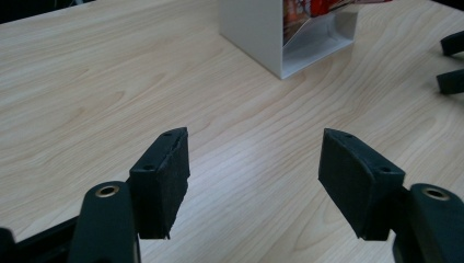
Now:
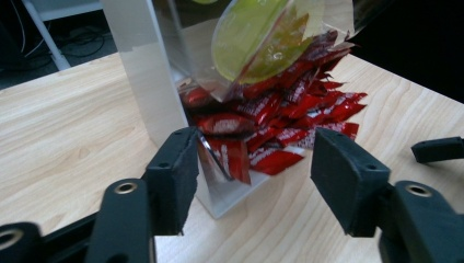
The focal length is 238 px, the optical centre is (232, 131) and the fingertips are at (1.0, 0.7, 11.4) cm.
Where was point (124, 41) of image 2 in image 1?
out of view
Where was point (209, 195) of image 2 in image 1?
[282, 58]
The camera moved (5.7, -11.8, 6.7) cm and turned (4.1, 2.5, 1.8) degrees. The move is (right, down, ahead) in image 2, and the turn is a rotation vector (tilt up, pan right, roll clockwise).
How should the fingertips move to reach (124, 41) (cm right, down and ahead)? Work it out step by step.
In image 1: out of view, so can't triangulate
Estimated depth ~ 16.6 cm
Right of the camera = (x - centre x) * depth / focal length = (124 - 232) * 16.6 / 238 = -7.5 cm
Down from the camera = (y - centre y) * depth / focal length = (41 - 131) * 16.6 / 238 = -6.3 cm
Offset = (right, down, depth) - fingertips = (-7.5, -6.3, 16.6) - (1.0, 0.7, 11.4) = (-8.5, -7.0, 5.2) cm
Between the fingers? no
